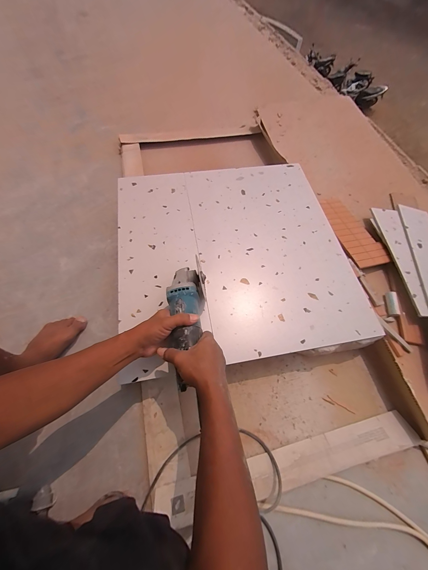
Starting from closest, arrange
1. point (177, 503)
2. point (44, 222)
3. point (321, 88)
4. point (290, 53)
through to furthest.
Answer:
1. point (177, 503)
2. point (44, 222)
3. point (321, 88)
4. point (290, 53)

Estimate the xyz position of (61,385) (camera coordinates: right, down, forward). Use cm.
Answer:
(-21.5, 14.2, 32.3)

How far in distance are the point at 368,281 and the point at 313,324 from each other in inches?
10.44

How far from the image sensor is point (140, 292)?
0.550 metres

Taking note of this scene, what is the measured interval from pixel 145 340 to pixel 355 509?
0.545m

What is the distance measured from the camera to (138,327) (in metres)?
0.405

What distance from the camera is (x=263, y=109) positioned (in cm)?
103.7

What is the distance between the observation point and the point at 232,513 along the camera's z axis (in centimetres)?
22.8

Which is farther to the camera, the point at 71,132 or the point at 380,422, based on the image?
the point at 71,132

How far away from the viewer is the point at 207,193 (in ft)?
2.300

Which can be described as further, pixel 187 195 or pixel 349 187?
pixel 349 187

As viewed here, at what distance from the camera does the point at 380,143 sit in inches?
39.60

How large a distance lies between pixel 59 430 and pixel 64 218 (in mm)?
627

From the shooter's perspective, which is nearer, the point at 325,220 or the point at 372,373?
the point at 372,373

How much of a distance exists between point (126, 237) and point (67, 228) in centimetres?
29.1

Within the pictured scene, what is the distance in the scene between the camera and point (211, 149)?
956 mm

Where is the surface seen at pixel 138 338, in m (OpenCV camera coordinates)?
(-0.129, 0.091, 0.393)

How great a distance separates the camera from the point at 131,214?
25.56 inches

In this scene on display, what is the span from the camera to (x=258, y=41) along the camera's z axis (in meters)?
1.445

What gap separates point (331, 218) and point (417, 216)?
0.979 feet

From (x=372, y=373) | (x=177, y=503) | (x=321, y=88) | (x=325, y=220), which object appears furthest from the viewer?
(x=321, y=88)

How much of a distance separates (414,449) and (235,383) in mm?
426

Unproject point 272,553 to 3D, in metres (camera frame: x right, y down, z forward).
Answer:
(0.112, 0.517, 0.441)
